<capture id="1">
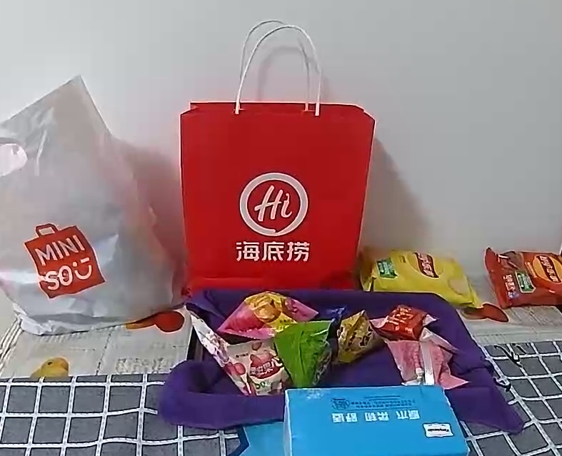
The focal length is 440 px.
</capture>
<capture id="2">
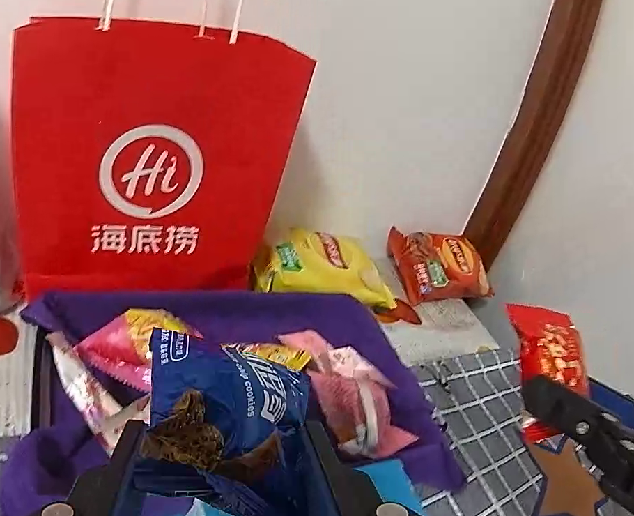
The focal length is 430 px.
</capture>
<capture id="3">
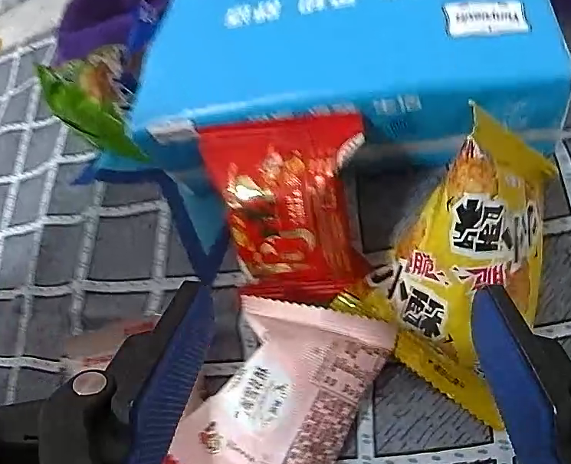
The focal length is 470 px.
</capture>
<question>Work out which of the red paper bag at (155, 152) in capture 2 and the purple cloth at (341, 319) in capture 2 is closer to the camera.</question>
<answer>The red paper bag.</answer>
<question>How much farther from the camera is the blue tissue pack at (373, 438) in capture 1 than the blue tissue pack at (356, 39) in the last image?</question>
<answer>182 mm.</answer>
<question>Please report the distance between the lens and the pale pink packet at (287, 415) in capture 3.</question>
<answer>Roughly 137 mm.</answer>
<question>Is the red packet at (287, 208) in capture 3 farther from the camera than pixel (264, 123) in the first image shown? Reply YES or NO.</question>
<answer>NO.</answer>
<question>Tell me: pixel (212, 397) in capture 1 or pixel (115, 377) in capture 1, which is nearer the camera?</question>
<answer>Pixel (212, 397) in capture 1.</answer>
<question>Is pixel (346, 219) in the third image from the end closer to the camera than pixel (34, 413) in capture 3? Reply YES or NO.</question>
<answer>NO.</answer>
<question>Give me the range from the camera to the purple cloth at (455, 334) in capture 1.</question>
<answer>Roughly 513 mm.</answer>
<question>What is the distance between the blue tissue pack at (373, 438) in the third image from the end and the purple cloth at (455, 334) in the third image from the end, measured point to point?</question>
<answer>Roughly 245 mm.</answer>
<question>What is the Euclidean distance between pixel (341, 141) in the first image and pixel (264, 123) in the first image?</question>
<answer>Roughly 93 mm.</answer>
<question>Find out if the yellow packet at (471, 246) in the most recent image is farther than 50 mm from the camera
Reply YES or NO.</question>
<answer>YES.</answer>
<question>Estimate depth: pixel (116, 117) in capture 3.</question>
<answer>Roughly 207 mm.</answer>
